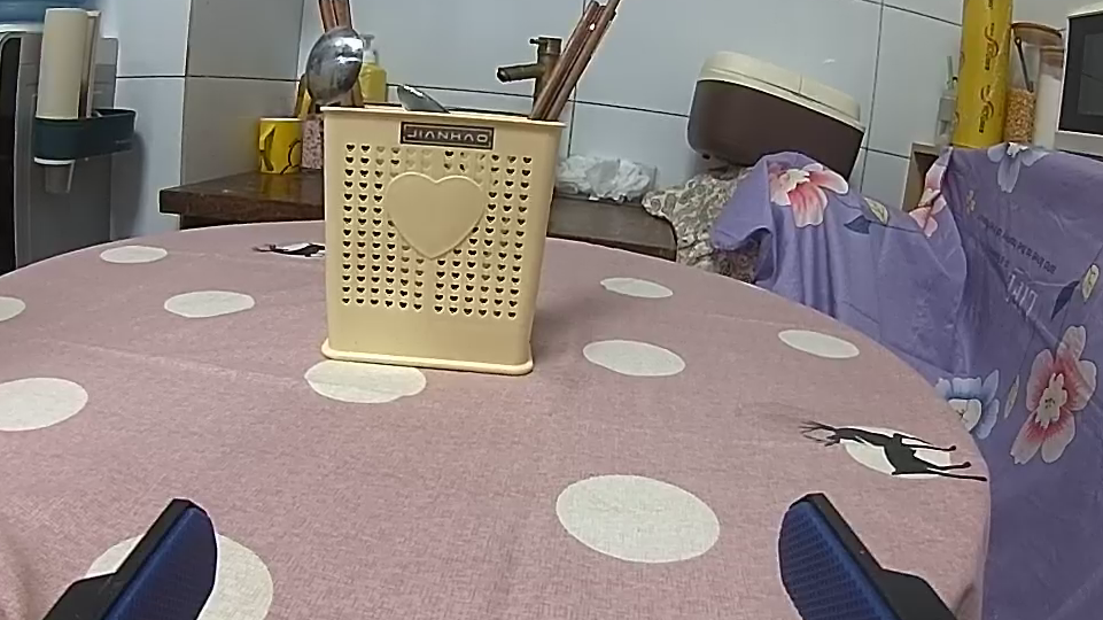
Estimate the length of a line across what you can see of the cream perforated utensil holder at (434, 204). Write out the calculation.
True size ≈ 13.0 cm
Edges: (326, 230), (543, 247)
Size in the image = √((543 − 326)² + (247 − 230)²) = 218 px
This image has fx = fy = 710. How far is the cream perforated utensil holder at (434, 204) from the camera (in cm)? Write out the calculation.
Distance = focal length × true size ÷ size in the image = 710 × 13.0 ÷ 218 = 42.3 cm
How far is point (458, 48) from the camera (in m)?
1.347
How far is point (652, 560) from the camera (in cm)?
26.1
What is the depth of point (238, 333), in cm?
46.0
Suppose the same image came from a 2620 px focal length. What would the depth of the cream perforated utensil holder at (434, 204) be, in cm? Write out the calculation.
Distance = focal length × true size ÷ size in the image = 2620 × 13.0 ÷ 218 = 156.2 cm
